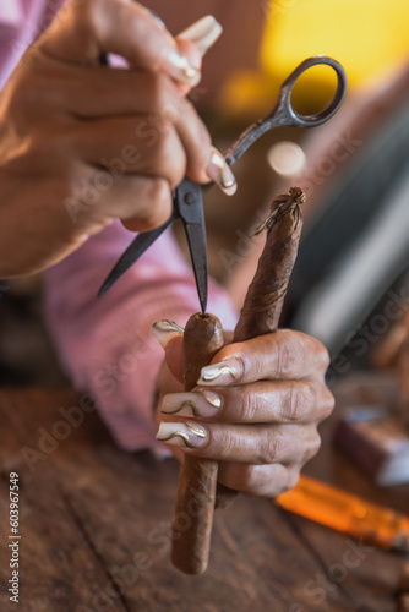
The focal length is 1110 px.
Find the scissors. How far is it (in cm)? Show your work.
Location: (233, 153)
Endpoints: (101, 295), (336, 63)
Size in pixels = sqrt((336 - 101)^2 + (295 - 63)^2) = 330 px
Physical size: about 15.0 cm
Distance from the camera = focal length * physical size / size in pixels = 1110 * 15.0 / 330 = 50.5 cm
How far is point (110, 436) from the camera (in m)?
0.75
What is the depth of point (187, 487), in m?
0.53
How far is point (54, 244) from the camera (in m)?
0.48
